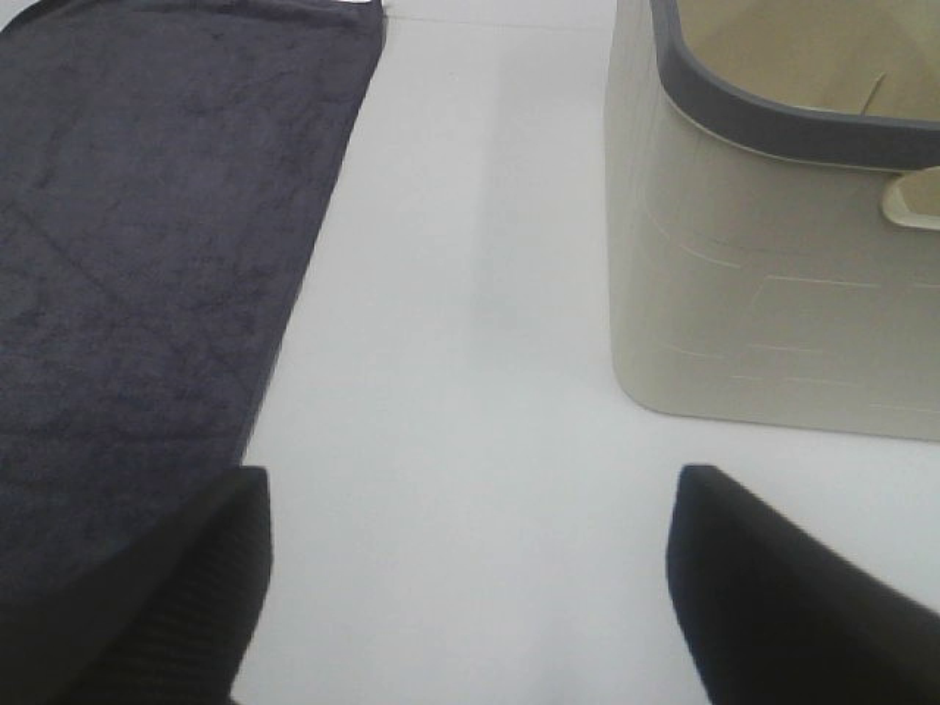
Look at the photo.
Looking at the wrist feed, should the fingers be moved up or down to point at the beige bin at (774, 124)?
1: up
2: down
1: up
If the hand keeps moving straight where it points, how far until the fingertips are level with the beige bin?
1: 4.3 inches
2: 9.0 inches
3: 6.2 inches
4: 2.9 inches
3: 6.2 inches
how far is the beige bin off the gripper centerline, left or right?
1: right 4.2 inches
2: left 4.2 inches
1: right 4.2 inches
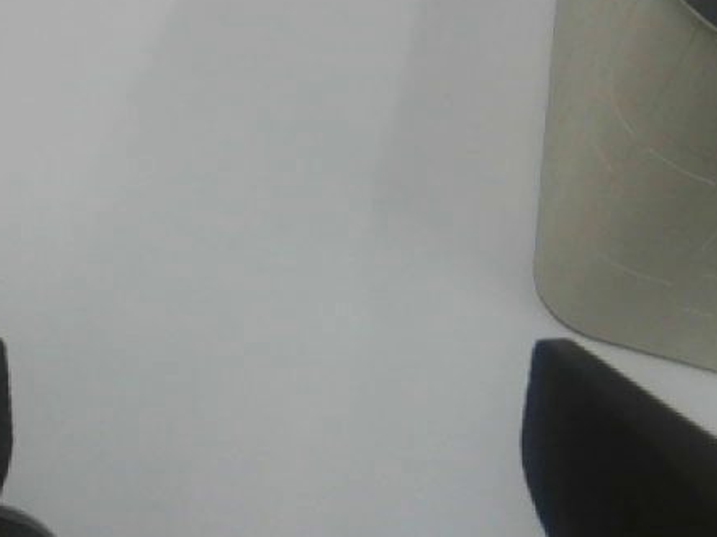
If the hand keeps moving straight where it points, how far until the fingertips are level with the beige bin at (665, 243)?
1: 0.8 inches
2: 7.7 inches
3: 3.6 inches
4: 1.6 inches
2: 7.7 inches
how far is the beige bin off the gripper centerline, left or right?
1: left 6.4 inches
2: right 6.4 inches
2: right 6.4 inches
